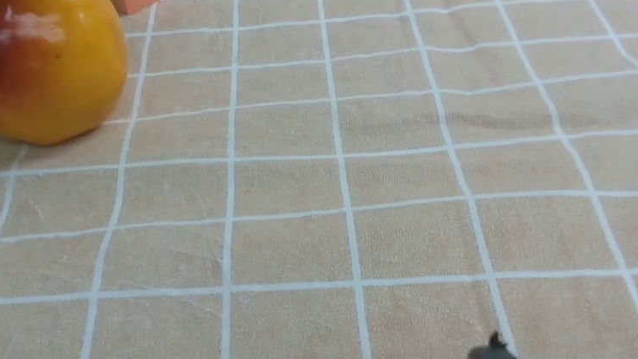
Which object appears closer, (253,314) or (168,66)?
(253,314)

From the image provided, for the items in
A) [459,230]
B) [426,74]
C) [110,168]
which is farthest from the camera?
[426,74]

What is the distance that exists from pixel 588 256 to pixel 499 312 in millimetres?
44

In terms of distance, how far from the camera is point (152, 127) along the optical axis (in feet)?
1.18

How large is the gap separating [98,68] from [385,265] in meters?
0.15

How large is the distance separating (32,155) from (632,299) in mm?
255

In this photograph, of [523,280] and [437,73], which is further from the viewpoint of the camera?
[437,73]

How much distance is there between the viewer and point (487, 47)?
1.301ft

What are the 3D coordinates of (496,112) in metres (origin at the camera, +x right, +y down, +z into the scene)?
(0.079, -0.030, 0.356)

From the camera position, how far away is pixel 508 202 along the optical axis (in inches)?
12.26

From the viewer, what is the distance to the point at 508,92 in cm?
36.7

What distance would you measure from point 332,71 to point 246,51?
1.96 inches

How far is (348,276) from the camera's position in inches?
11.23

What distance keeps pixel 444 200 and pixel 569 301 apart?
6.4 centimetres

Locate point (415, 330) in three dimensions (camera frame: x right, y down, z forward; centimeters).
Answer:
(3.3, 5.2, 26.6)

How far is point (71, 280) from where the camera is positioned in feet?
0.94

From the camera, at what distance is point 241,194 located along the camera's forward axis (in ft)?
1.05

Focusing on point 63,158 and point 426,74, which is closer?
point 63,158

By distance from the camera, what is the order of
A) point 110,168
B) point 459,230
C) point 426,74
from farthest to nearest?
1. point 426,74
2. point 110,168
3. point 459,230

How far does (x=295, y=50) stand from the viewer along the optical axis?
406mm

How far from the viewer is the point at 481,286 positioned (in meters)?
0.28

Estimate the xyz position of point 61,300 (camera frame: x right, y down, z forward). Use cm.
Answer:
(-9.5, 4.4, 28.0)

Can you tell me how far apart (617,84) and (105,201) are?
235 mm
